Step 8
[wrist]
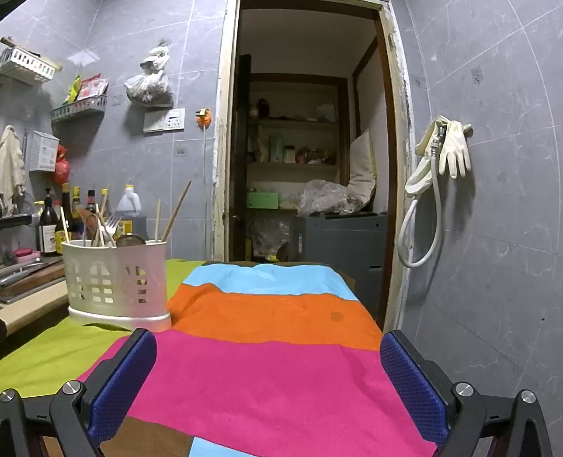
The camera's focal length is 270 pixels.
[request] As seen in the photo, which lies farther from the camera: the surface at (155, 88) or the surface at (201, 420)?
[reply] The surface at (155, 88)
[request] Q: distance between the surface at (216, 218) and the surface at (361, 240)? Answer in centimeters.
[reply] Roughly 76.6 cm
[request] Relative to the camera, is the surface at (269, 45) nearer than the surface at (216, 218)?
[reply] Nope
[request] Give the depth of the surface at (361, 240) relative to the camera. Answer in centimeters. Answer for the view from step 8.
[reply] Roughly 135.0 cm
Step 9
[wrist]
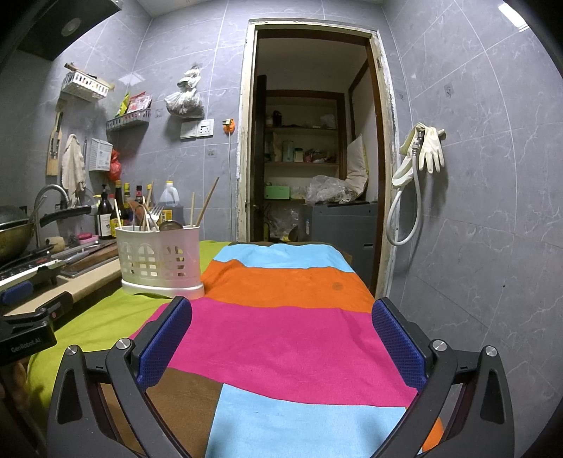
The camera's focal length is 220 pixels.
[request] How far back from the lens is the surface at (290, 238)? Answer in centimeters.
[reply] Roughly 195.9 cm
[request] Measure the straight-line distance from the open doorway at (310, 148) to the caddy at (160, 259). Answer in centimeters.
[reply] Roughly 210.4 cm
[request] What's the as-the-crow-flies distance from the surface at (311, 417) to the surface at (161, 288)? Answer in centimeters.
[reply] Roughly 32.1 cm
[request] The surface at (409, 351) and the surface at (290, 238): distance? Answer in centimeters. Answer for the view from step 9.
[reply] Roughly 189.6 cm
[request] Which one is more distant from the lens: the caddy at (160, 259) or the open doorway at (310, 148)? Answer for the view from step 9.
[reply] The open doorway
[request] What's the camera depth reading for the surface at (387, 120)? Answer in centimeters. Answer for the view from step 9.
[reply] Roughly 87.0 cm
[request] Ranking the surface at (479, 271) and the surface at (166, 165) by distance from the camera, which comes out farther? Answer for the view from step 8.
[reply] The surface at (166, 165)
